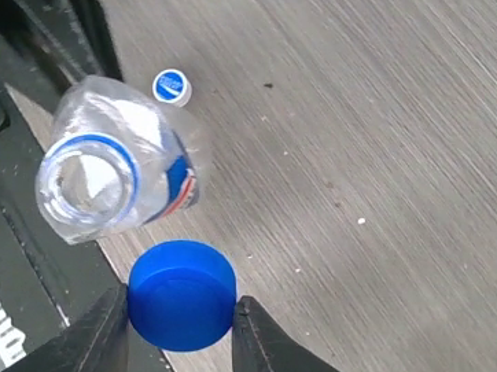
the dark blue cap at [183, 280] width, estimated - 0.028 m.
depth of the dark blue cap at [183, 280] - 0.136 m.
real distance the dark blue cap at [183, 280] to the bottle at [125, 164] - 0.051 m.
